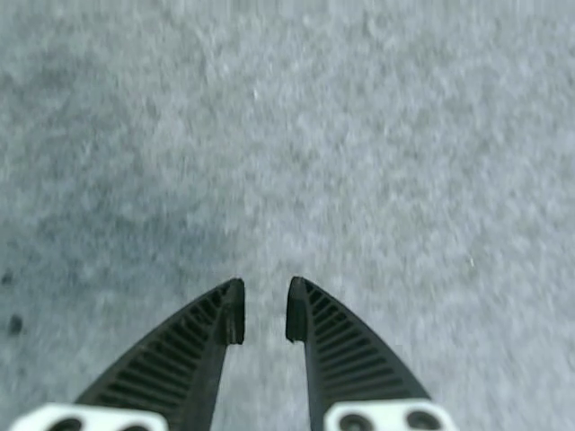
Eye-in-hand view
- Could you estimate how far the spot at pixel (x=190, y=357) is from the camera? No need to be exact.
- 4 inches.
- Please tell me the depth of the spot at pixel (x=477, y=83) as seen from the camera. No need to be exact.
- 7 inches.
- Find the distance between the spot at pixel (x=226, y=119) and the camera. No need to be exact.
- 7 inches.
- What's the camera's distance to the spot at pixel (x=119, y=325)? No need to be exact.
- 7 inches.
- Estimate the real-world distance between the spot at pixel (x=148, y=47) and the spot at pixel (x=477, y=83). No need to be exact.
- 6 inches.
- depth of the spot at pixel (x=148, y=47)
No need to be exact.
- 7 inches.
